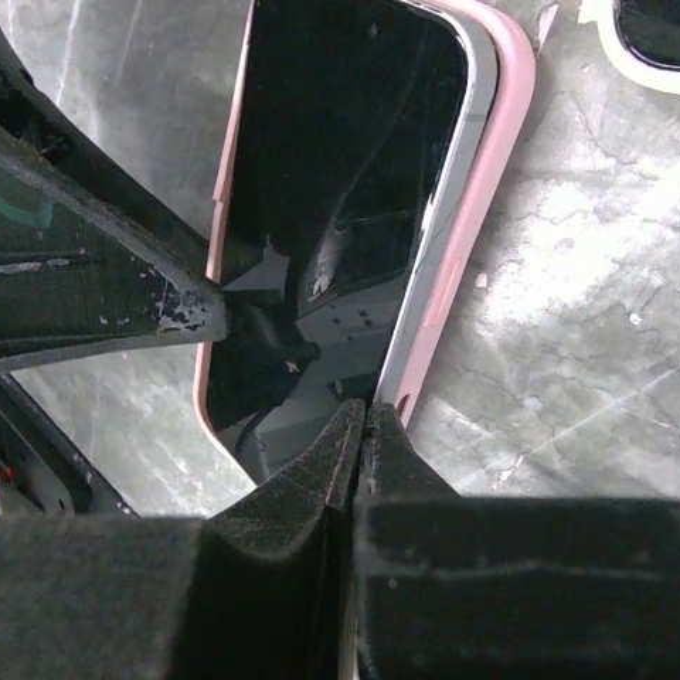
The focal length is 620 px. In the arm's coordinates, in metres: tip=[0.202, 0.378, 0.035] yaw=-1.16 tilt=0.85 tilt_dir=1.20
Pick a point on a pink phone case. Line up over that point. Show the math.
Pink phone case: at (513, 50)
Where the gripper would land: (421, 388)
Error right in the picture ≈ 0.026 m
Error up in the picture ≈ 0.080 m
Picture right, in the arm's axes = (cos(yaw), sin(yaw)) = (cos(-1.16), sin(-1.16)) = (0.399, -0.917)
Picture up, in the arm's axes = (-sin(yaw), cos(yaw)) = (0.917, 0.399)
Move = error right × picture right + error up × picture up = 0.026 × (0.399, -0.917) + 0.080 × (0.917, 0.399) = (0.084, 0.008) m
Goal = tip + move = (0.202, 0.378) + (0.084, 0.008) = (0.286, 0.386) m
Distance to move = √(0.084² + 0.008²) = 0.084 m
Lined up already (within 0.02 m)? 0.084 ≥ 0.02, so no
